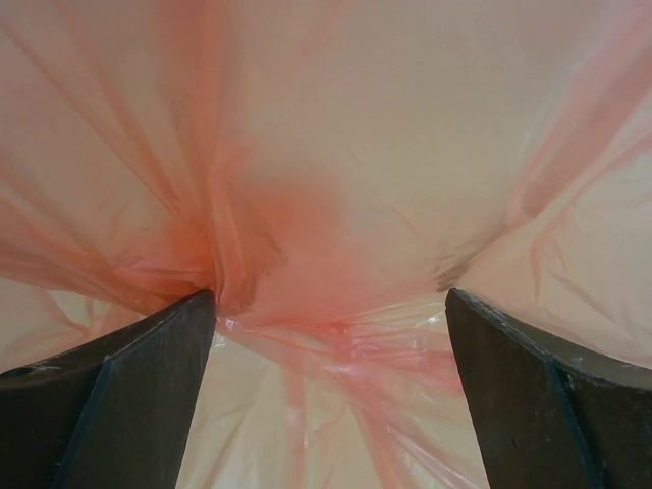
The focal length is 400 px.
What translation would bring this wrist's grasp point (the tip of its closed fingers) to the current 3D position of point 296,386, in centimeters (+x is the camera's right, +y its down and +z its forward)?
(-1.4, 3.8, 1.5)

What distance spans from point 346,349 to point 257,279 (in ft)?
0.15

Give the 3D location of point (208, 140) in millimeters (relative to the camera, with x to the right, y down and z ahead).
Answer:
(-40, -35, 128)

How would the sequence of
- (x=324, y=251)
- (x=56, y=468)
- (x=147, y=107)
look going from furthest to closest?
(x=324, y=251)
(x=147, y=107)
(x=56, y=468)

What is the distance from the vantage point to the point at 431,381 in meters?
0.16

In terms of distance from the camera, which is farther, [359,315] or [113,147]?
[359,315]

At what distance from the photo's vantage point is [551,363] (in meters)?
0.08

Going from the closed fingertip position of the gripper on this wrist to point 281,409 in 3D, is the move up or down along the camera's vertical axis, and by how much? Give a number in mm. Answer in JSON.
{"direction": "down", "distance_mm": 46}

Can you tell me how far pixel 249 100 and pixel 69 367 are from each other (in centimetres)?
8.7

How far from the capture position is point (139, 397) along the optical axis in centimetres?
9.1

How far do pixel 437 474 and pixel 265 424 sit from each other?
7.2cm

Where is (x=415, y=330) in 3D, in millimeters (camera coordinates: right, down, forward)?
(33, 33, 165)

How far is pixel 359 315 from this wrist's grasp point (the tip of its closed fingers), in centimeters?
2.0

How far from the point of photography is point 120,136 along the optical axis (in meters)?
0.13

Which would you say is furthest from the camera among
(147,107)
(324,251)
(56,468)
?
(324,251)

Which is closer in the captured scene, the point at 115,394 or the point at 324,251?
the point at 115,394

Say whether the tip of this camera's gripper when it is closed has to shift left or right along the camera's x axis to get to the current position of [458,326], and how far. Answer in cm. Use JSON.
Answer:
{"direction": "right", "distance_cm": 4.4}

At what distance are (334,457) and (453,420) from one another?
51 mm

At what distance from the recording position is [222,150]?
129 mm

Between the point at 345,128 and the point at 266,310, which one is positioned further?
the point at 266,310

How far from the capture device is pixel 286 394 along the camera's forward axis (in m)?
0.16

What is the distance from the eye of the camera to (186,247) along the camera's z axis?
0.14 metres

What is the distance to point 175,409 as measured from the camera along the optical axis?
0.11m

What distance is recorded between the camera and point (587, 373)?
0.237 ft

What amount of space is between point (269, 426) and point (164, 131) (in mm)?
116

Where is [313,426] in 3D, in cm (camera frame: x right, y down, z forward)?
(-0.8, 7.1, 16.2)

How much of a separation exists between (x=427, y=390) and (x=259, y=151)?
115 mm
